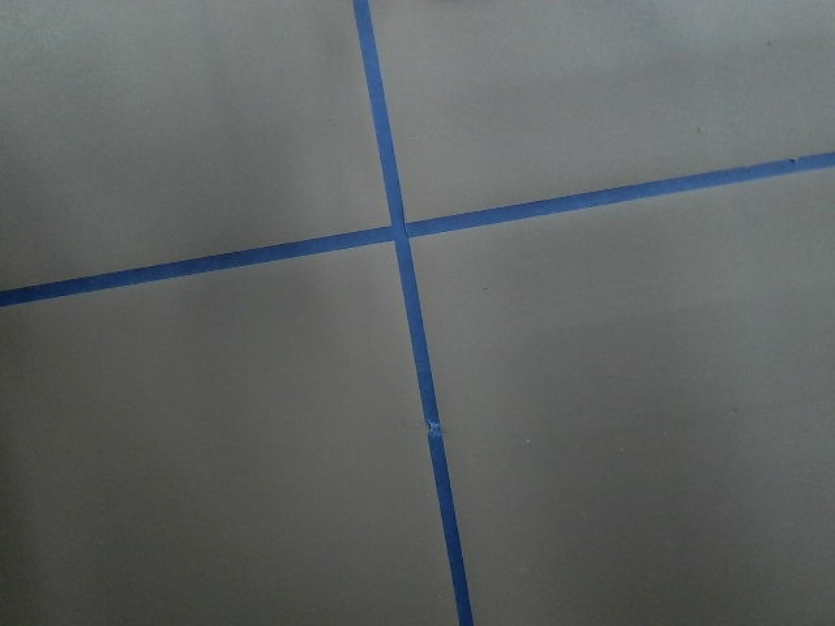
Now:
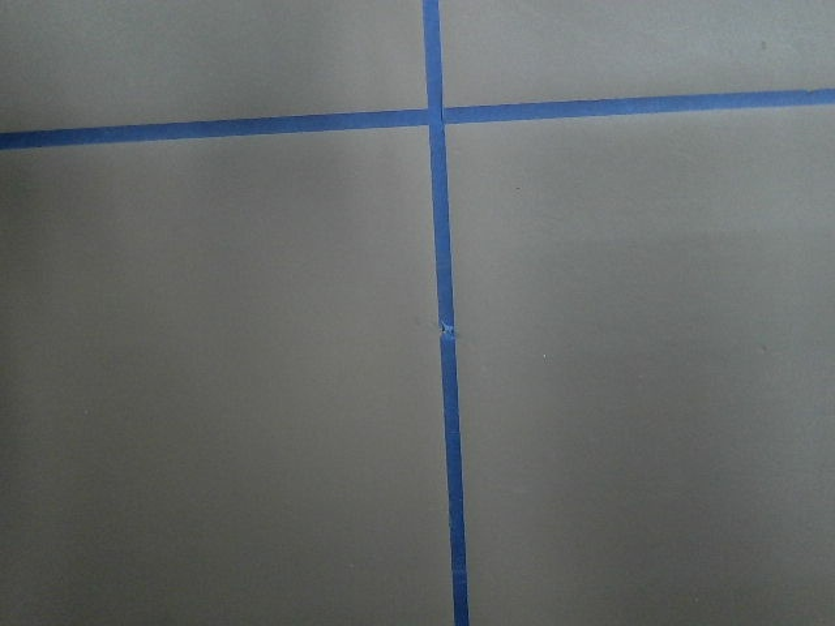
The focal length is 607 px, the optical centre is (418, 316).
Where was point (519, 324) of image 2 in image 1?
[501, 414]
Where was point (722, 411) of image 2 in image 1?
[703, 474]
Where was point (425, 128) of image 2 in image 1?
[391, 243]
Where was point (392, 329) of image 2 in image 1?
[381, 432]
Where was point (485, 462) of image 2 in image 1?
[484, 547]
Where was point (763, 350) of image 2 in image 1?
[735, 412]
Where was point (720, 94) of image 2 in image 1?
[664, 180]
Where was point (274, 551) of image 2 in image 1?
out of view
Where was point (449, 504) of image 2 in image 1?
[454, 590]
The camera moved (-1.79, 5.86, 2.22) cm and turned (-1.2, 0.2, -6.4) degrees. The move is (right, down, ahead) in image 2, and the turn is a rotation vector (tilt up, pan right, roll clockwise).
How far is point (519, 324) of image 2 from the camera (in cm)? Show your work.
In image 1: (501, 414)
Lens distortion: small
With the camera's turn undone = (501, 414) rotated by (1.2, -0.2, 6.4) degrees = (488, 409)
Disparity in y = 409 - 324 = 85 px
Pixels from centre = 409 - 316 = 93 px
Depth = (focal length * move down - pixels from centre * move ahead) / disparity = (607 * 5.86 - 93 * 2.22) / 85 = (3557.02 - 206.46) / 85 = 3350.56 / 85 = 39.4 cm
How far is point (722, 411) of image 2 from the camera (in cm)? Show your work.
In image 1: (703, 474)
Lens distortion: small
With the camera's turn undone = (703, 474) rotated by (1.2, -0.2, 6.4) degrees = (680, 491)
Disparity in y = 491 - 411 = 80 px
Pixels from centre = 491 - 316 = 175 px
Depth = (focal length * move down - pixels from centre * move ahead) / disparity = (607 * 5.86 - 175 * 2.22) / 80 = (3557.02 - 388.5) / 80 = 3168.52 / 80 = 39.6 cm
